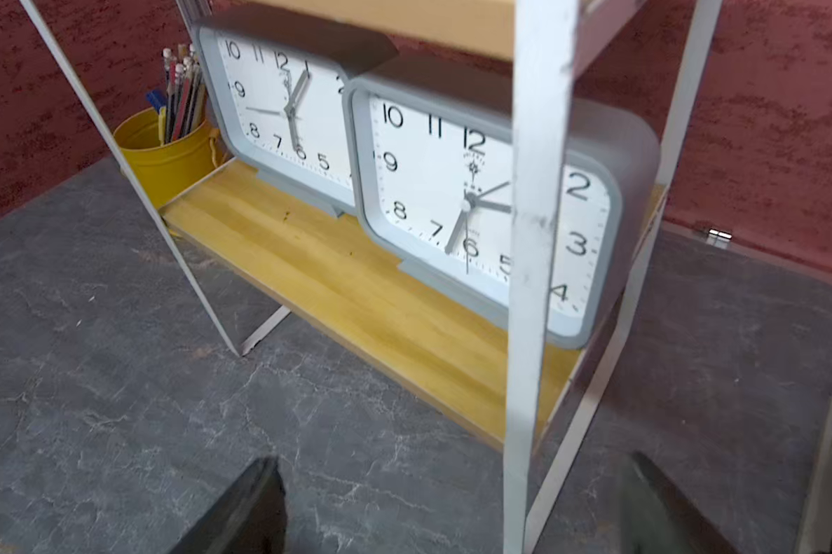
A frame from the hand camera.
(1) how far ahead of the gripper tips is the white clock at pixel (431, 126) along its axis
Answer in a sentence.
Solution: The along-axis distance from the fingertips to the white clock at pixel (431, 126) works out to 0.16 meters.
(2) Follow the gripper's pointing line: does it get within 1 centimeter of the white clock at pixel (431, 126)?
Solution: No.
